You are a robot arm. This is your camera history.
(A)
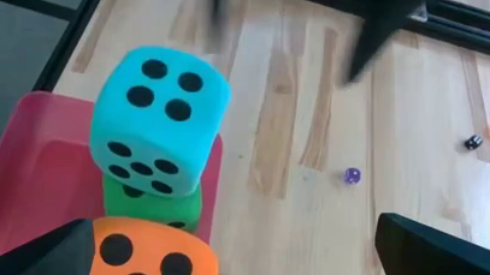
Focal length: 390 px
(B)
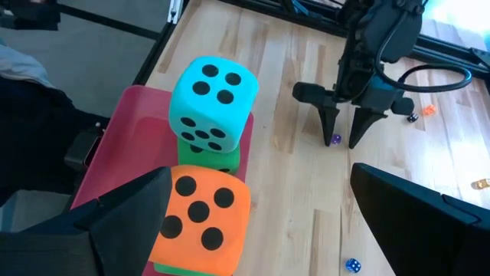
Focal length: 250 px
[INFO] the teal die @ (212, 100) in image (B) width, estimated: 77 millimetres
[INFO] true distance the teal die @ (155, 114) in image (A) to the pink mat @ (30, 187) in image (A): 191 millimetres
